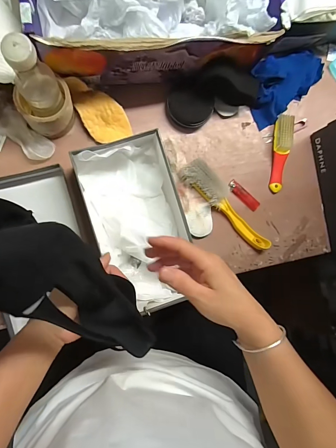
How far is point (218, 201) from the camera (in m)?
0.546
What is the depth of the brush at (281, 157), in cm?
58.1
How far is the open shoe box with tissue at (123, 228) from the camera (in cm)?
51.9
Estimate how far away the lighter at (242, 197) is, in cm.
58.8
